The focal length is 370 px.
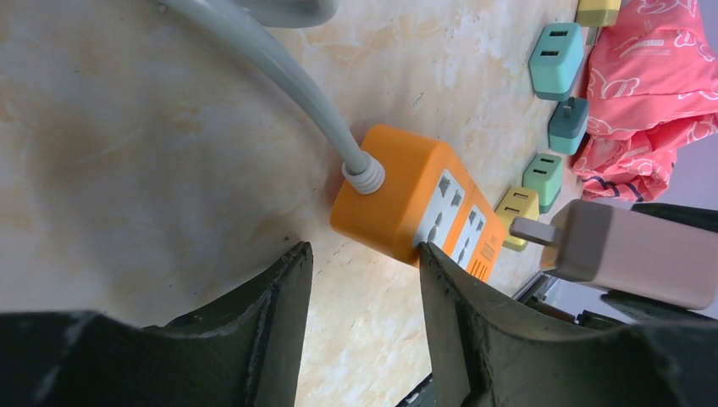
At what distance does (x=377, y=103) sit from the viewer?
0.160 m

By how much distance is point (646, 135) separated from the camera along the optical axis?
0.453 metres

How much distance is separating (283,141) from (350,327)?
116 mm

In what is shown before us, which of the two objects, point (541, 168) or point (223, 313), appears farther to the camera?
point (541, 168)

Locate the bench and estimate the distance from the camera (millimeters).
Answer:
(127, 127), 91 millimeters

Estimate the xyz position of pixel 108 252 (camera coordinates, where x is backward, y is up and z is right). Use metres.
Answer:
(-0.096, -0.013, -0.068)

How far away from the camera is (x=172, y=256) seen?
0.361 ft

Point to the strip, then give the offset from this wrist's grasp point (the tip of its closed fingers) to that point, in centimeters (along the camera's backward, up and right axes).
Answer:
[406, 203], offset (1.7, 1.9, 1.5)

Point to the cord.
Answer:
[288,85]

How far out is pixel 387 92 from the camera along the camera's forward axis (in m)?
0.163

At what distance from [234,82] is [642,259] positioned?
138 millimetres

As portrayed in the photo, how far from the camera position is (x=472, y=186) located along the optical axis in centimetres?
17.2

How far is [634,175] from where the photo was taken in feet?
1.759

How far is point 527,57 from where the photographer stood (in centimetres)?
27.3

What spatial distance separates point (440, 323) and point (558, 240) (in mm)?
55

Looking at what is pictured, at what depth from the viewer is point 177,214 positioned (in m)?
0.107

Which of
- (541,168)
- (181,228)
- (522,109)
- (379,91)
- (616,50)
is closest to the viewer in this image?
(181,228)

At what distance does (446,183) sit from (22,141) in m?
0.128

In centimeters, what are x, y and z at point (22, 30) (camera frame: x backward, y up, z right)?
(-7.2, 3.4, -6.8)

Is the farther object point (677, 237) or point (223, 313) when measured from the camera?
point (677, 237)
